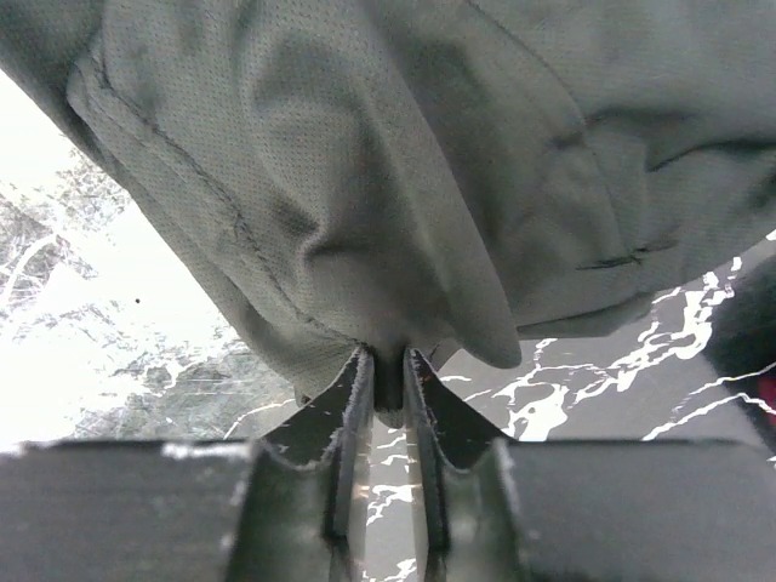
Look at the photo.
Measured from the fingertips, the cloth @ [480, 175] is 0.063 m away.
